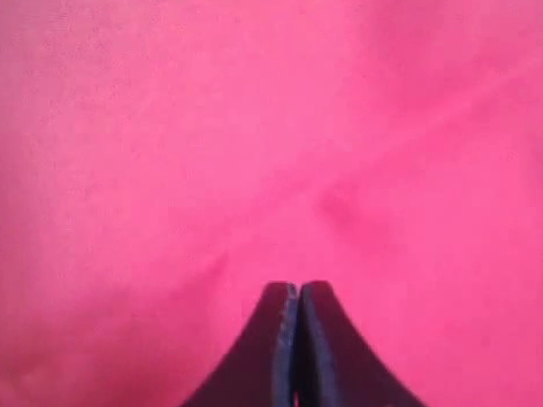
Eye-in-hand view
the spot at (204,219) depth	6.5 inches.
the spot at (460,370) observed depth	6.2 inches.
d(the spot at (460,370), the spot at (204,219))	3.2 inches.
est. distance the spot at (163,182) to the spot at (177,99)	1.0 inches.
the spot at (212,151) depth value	6.5 inches.
